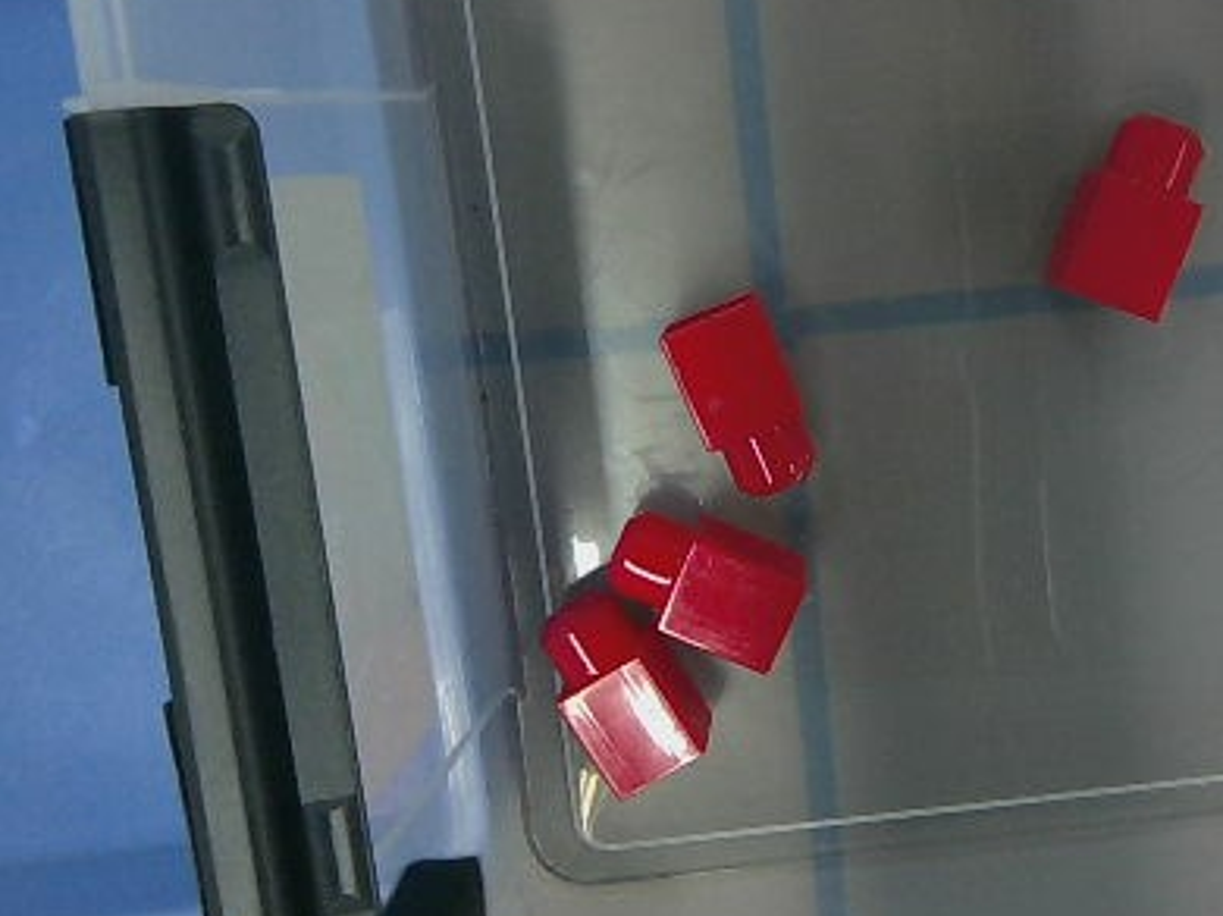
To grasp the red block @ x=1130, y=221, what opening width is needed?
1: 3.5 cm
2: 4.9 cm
1
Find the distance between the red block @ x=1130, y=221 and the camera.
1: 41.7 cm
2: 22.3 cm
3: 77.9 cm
1
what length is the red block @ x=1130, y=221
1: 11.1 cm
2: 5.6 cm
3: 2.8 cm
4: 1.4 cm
2
